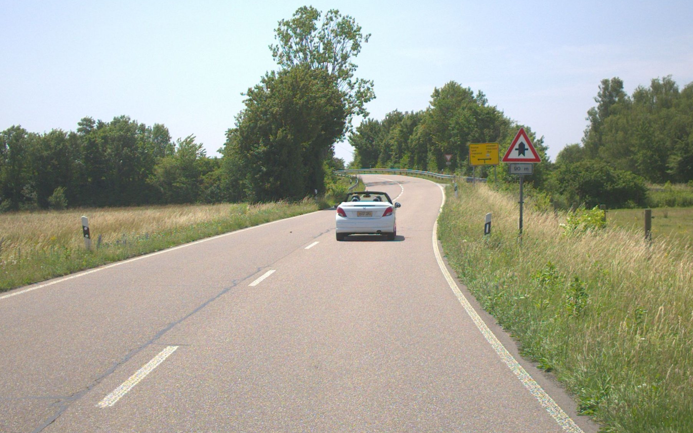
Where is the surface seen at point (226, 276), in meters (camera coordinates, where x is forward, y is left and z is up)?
(23.06, 2.11, -1.04)

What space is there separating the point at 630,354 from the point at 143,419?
140 inches

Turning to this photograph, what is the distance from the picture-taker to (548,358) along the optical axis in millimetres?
12085

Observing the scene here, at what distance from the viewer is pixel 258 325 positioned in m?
15.0

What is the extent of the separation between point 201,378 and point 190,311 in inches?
231

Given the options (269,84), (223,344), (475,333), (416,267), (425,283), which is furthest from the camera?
(269,84)

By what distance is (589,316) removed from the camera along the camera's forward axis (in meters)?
14.1

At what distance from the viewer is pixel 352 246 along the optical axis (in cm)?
3318

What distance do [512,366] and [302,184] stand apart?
64.1 meters

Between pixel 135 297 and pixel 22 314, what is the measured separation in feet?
8.22

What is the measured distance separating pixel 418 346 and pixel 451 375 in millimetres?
2097

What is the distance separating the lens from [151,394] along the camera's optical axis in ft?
32.9

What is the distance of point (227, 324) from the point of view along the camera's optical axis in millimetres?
15154

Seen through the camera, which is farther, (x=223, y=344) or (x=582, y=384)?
(x=223, y=344)

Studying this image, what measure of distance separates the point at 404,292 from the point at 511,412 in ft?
34.2

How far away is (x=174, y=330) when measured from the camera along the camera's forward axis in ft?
47.7

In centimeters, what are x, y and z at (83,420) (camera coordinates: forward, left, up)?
(894, 179, -138)

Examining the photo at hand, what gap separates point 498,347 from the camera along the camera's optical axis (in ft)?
43.6

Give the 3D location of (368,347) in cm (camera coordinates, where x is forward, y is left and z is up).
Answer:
(1312, -22, -130)

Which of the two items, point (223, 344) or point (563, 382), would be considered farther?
point (223, 344)

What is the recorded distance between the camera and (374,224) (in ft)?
119

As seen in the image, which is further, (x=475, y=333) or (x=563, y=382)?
(x=475, y=333)

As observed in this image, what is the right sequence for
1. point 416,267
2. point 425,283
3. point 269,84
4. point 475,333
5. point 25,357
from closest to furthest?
point 25,357, point 475,333, point 425,283, point 416,267, point 269,84
